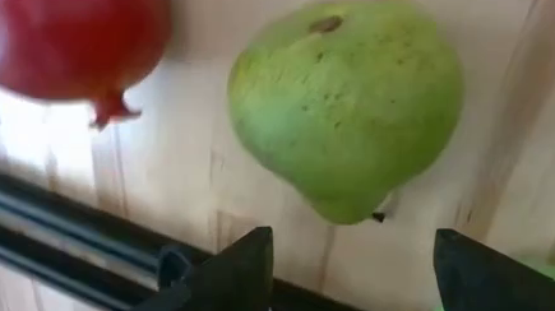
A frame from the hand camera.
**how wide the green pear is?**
6.5cm.

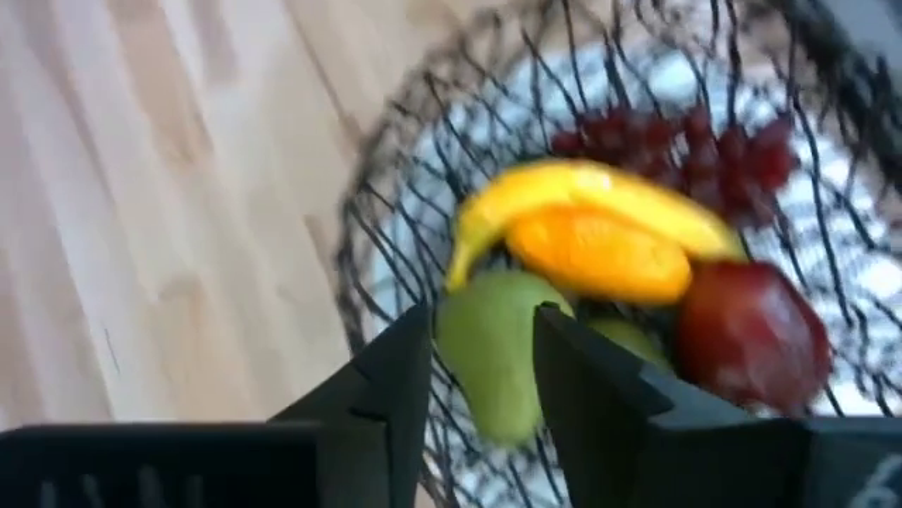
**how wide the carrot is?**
4.8cm.

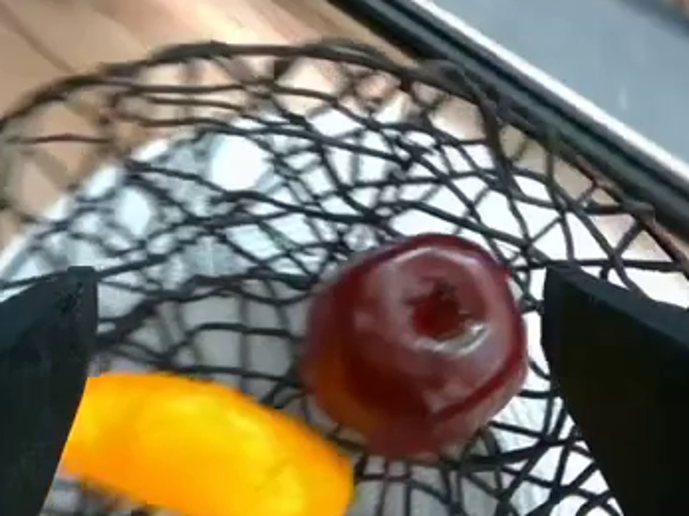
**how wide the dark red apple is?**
8.1cm.

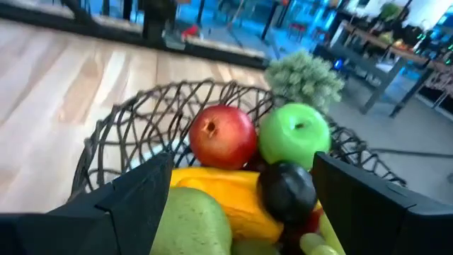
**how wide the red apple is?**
7.8cm.

